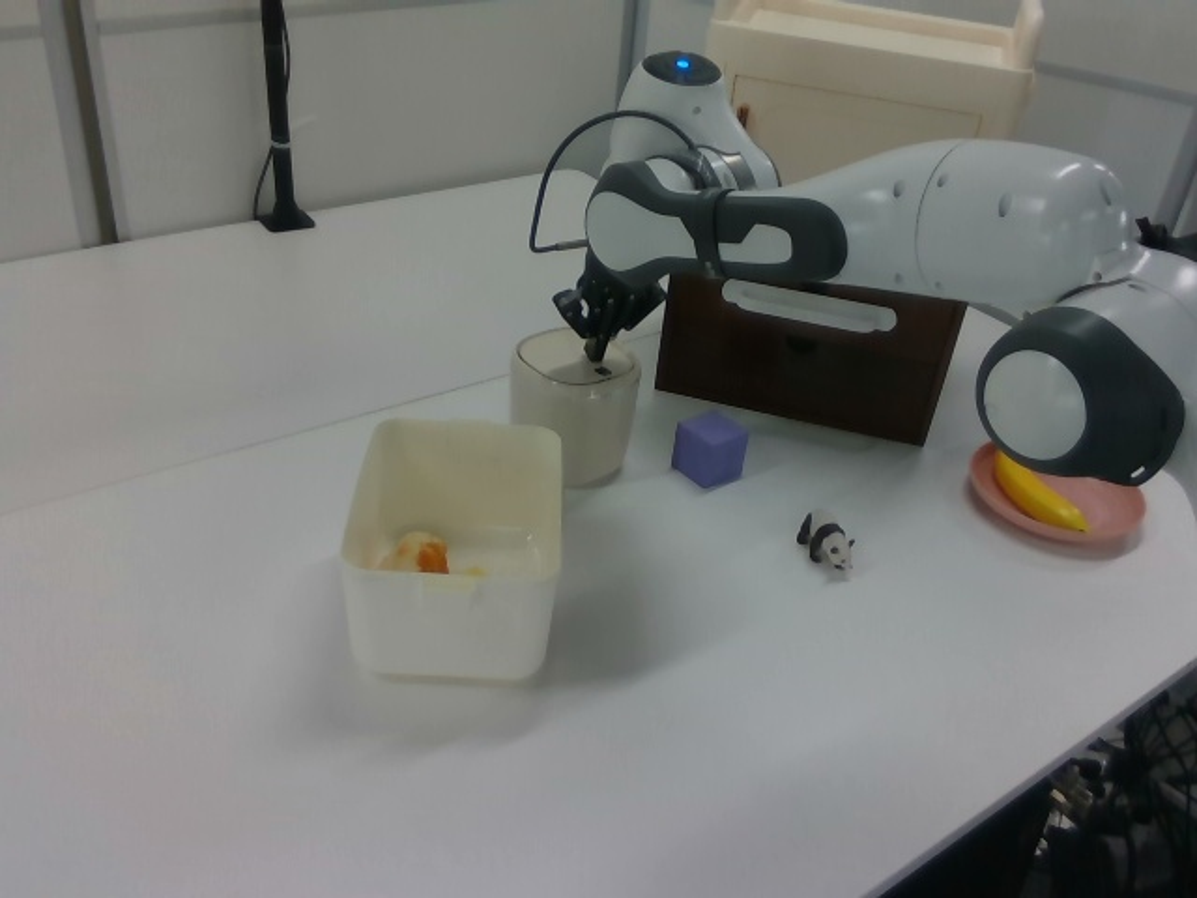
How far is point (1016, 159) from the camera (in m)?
0.729
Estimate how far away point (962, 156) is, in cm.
75.6
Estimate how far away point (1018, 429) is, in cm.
67.7
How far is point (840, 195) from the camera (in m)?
0.795
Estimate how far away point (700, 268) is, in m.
0.883
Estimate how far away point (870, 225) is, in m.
0.786
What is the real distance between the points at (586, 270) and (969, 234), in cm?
47.7
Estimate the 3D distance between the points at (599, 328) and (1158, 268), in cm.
59.2
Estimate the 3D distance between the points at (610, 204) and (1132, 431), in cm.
44.0
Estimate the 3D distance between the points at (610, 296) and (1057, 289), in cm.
51.8
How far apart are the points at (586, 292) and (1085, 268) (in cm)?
54.0
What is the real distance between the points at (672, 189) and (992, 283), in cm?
26.9
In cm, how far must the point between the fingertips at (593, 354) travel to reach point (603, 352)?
1.7
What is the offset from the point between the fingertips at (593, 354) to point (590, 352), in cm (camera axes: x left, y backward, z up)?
0.4, 1.7, 0.1
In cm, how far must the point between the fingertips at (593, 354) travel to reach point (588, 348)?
2.4
